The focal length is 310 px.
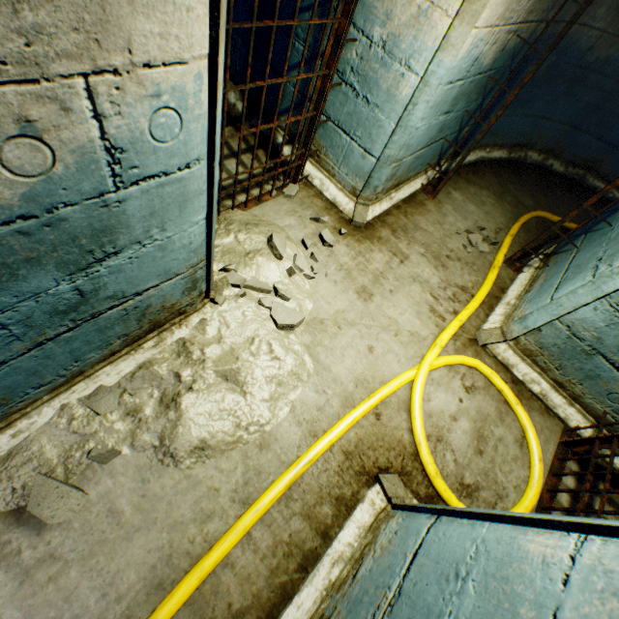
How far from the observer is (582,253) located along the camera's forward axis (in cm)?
274

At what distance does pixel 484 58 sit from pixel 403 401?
2723 millimetres

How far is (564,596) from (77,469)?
80.1 inches

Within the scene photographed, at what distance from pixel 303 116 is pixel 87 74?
6.50ft

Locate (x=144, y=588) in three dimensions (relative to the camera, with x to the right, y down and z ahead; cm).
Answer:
(-79, 134, 148)

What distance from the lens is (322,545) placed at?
1769 millimetres

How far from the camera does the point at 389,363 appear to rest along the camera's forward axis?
248 centimetres

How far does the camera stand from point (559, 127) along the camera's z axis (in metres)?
4.68

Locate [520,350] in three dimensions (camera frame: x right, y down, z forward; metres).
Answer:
(1.85, 0.36, 2.71)

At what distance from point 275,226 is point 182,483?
205 cm

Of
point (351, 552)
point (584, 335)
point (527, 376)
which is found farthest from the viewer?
point (527, 376)

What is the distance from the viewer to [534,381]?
8.92 feet

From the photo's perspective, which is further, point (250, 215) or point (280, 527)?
point (250, 215)

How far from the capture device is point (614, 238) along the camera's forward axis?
2.46 m

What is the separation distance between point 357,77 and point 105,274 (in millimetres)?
2385

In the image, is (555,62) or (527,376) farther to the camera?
(555,62)

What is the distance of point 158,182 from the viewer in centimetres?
109

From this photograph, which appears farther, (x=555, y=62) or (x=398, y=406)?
(x=555, y=62)

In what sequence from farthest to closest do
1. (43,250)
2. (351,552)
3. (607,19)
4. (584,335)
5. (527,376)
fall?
(607,19) → (527,376) → (584,335) → (351,552) → (43,250)

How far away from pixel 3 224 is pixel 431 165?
13.3 ft

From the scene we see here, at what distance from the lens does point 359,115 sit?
2590 mm

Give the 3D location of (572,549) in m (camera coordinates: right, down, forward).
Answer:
(0.74, 0.67, 0.87)

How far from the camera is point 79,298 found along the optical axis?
1244mm
